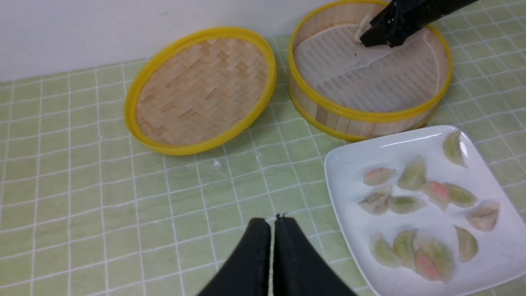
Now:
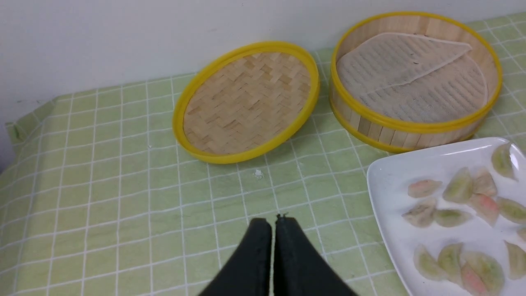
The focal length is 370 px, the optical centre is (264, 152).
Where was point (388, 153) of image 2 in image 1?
[344, 142]
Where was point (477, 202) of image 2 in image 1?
[429, 189]
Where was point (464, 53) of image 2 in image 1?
[418, 42]
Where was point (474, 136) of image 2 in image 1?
[427, 124]
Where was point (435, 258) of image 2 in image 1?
[390, 244]
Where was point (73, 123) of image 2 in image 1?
[15, 114]
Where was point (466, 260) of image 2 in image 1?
[419, 246]
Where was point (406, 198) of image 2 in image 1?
[361, 186]
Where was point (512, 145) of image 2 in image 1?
[461, 133]
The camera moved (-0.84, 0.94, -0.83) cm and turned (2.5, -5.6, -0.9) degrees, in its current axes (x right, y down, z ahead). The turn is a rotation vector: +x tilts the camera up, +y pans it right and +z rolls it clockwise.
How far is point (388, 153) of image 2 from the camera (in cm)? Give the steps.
In image 1: (344, 142)
Lens distortion: small
Corrected for the turn = (344, 142) rotated by (-2.5, 5.6, 0.9) degrees = (383, 160)
Shift in y = 160 - 153 = 7 px, too small to triangulate
Depth by eye ~ 58.6 cm
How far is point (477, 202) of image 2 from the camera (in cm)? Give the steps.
In image 1: (429, 189)
Lens distortion: small
Corrected for the turn = (429, 189) rotated by (-2.5, 5.6, 0.9) degrees = (475, 211)
Shift in y = 211 - 202 = 9 px, too small to triangulate
Depth by eye ~ 51.9 cm
